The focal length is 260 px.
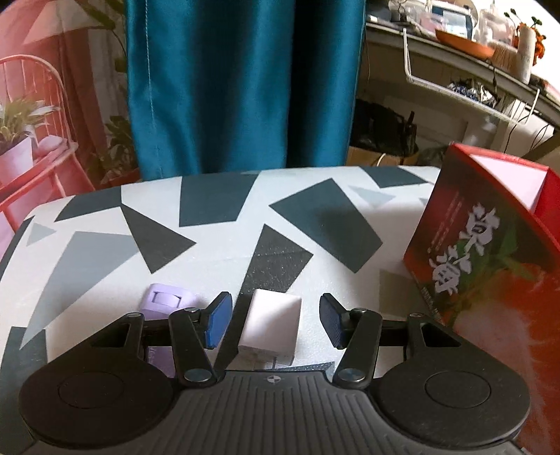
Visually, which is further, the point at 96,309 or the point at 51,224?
the point at 51,224

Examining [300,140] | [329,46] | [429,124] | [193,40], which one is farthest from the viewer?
[429,124]

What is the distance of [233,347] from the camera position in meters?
0.176

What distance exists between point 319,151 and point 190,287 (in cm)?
30.6

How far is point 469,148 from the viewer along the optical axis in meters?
0.160

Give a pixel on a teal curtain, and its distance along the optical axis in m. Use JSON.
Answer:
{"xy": [242, 84], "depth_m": 0.281}

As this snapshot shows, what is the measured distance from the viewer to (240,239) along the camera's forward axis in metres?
0.261

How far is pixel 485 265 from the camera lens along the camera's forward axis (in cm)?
13.4

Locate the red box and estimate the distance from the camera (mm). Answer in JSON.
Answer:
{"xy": [490, 266], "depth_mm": 129}

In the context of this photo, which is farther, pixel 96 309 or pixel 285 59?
pixel 285 59

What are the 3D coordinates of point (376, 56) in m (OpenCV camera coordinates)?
(0.412, -0.731, 0.817)

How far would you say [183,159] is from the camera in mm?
357

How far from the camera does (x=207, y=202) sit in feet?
1.000

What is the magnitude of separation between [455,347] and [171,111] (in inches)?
14.09

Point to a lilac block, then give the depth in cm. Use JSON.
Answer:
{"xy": [165, 302], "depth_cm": 17.4}

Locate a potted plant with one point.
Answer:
(18, 140)

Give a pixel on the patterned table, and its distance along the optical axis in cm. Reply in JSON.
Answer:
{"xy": [210, 228], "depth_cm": 27.1}

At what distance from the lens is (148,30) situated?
0.639 feet

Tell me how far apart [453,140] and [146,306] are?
1.261 m

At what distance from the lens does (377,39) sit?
16.45 inches

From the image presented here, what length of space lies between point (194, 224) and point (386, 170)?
1.023 feet

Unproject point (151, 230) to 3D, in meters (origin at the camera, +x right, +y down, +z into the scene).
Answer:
(-0.135, -0.008, 0.264)

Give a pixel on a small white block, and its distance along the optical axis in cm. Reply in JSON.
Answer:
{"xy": [271, 327], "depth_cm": 16.4}
